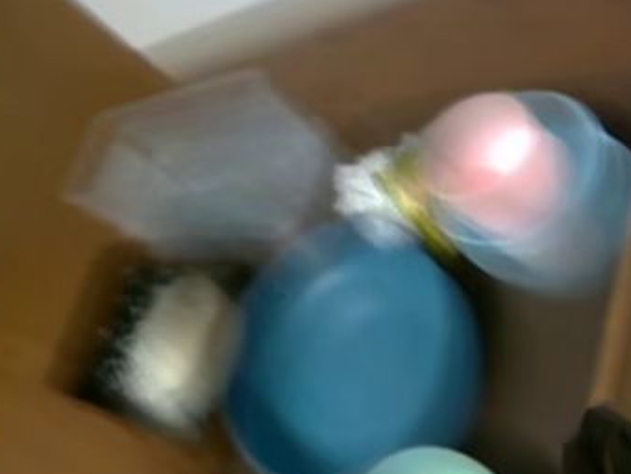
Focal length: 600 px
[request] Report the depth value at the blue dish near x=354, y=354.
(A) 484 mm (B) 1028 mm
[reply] (A)
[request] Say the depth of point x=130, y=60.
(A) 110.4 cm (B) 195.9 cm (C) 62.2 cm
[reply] (A)
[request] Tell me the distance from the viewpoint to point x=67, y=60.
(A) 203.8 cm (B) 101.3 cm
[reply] (B)
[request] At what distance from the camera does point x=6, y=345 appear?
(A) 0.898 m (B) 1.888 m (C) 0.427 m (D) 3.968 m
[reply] (A)
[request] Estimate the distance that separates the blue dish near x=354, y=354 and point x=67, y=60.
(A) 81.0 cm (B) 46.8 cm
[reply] (A)
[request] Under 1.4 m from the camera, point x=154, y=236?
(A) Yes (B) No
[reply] (A)
